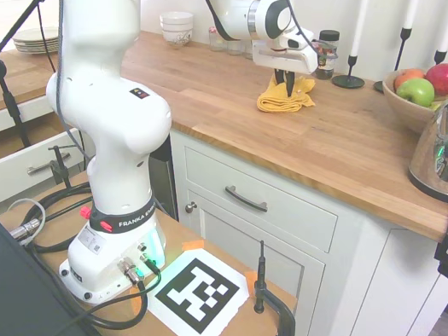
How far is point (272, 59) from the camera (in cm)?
96.6
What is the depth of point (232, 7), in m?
0.818
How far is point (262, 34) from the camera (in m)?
0.795
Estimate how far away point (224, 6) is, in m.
0.807
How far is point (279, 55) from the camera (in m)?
0.943
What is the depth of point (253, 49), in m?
0.993
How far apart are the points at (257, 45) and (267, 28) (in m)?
0.197
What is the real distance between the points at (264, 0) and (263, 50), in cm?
20.4
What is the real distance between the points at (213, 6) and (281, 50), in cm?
23.5
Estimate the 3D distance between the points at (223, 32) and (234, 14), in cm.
5.5
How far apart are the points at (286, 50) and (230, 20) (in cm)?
19.0
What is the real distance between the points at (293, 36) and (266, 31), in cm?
12.5
